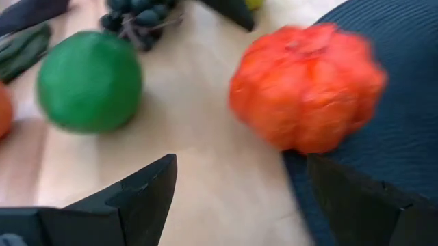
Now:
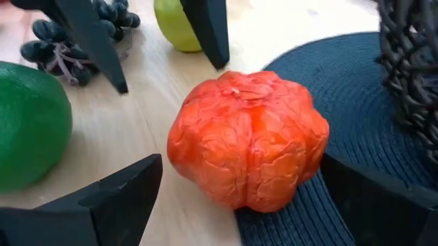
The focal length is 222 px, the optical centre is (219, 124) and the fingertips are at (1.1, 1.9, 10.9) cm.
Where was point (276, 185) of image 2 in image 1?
[324, 129]
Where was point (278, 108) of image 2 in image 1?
[332, 61]
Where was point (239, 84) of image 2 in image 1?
[295, 38]
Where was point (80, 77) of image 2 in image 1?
[147, 43]
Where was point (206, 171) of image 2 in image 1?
[261, 115]
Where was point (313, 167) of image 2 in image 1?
[364, 115]
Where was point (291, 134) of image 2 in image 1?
[342, 84]
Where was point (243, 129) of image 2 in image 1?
[297, 79]
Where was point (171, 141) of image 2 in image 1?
[232, 89]
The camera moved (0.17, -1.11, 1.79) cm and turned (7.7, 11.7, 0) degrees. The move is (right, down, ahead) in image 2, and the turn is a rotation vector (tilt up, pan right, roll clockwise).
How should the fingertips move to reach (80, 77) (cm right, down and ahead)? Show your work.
In image 1: (147, 43)
Lens distortion: small, but the point shifts too little to triangulate reliably
Depth by eye ~ 19.6 cm
Right of the camera ~ -12.5 cm
Down from the camera ~ -4.2 cm
Offset = (right, down, depth) - fingertips = (-12.5, -4.2, 19.6) - (1.1, 1.9, 10.9) = (-13.6, -6.1, 8.7) cm
Between the fingers? no
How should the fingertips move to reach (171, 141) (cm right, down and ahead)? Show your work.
In image 1: (232, 89)
Lens distortion: small
With the camera's turn undone = (232, 89) rotated by (-7.7, -11.7, 0) degrees = (186, 119)
Disparity in y = 119 - 141 = -22 px
Pixels from centre = 119 - 124 = -5 px
Depth = (focal length * move down - pixels from centre * move ahead) / disparity = (222 * (-1.11) - (-5) * 1.79) / (-22) = (-246.42 - (-8.95)) / (-22) = -237.47 / (-22) = 10.8 cm
Right of the camera = (x - centre x) * depth / focal length = (171 - 219) * 10.8 / 222 = -2.3 cm
Down from the camera = (y - centre y) * depth / focal length = (141 - 124) * 10.8 / 222 = 0.8 cm
Offset = (right, down, depth) - fingertips = (-2.3, 0.8, 10.8) - (1.1, 1.9, 10.9) = (-3.4, -1.1, -0.1) cm
Between the fingers? maybe
